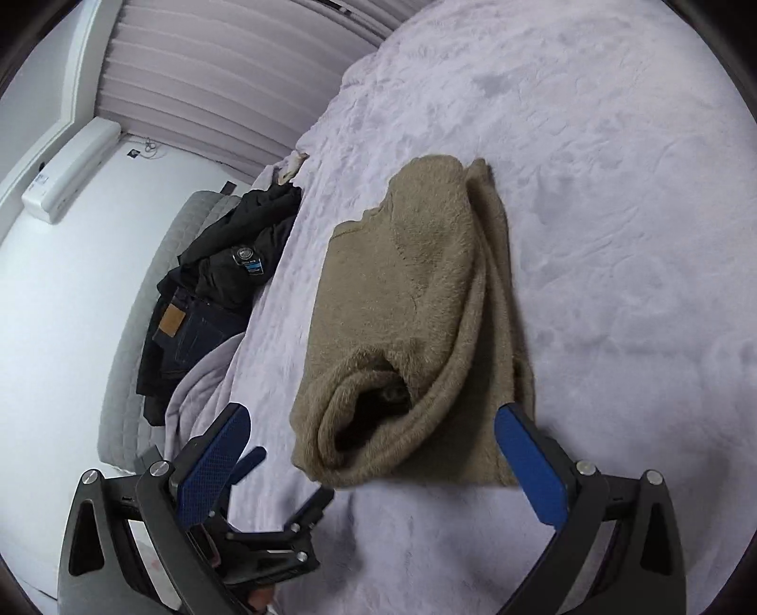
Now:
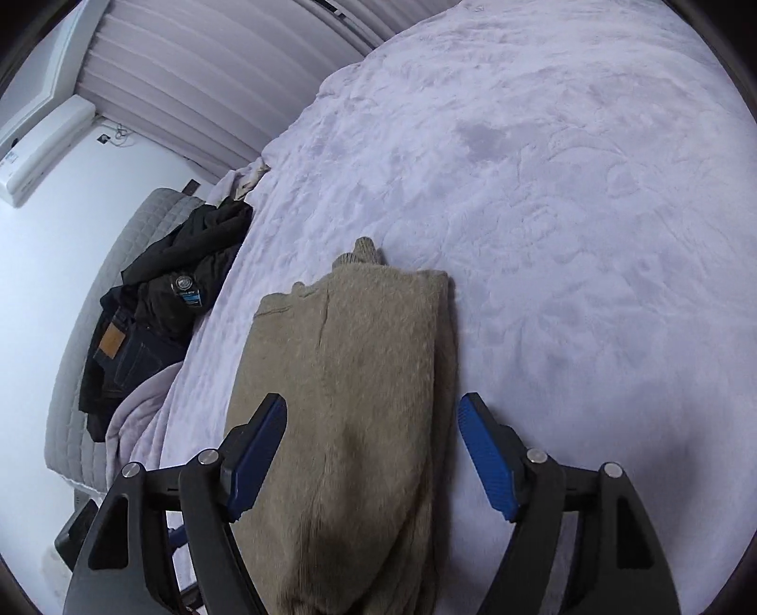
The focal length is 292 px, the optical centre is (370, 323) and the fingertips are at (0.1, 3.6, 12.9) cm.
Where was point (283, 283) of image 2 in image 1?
[351, 217]
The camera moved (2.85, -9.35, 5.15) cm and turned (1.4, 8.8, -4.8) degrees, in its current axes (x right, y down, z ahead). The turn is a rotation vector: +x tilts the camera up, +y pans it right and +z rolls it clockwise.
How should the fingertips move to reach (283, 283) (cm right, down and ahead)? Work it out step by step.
In image 1: (351, 217)
Lens distortion: too large to triangulate
Depth by eye ≈ 33.4 cm
Right of the camera ≈ -10.3 cm
Down from the camera ≈ -4.8 cm
Offset = (right, down, depth) − fingertips = (-10.3, -4.8, 33.4) − (0.1, 3.6, 12.9) = (-10.4, -8.4, 20.5) cm
If I closed now, would that point be between the fingertips? no
